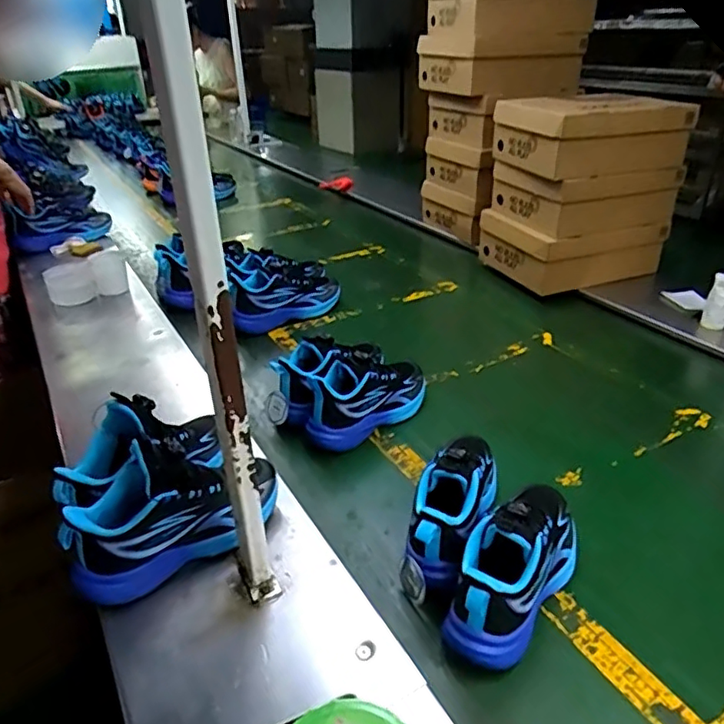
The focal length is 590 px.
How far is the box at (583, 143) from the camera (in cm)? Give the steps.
Edges: (493, 136), (695, 125)
Real size: about 41.3 cm
Apparent size = sqrt((695 - 493)^2 + (136 - 125)^2) = 202 px
Depth = focal length * real size / apparent size = 590 * 41.3 / 202 = 120.6 cm
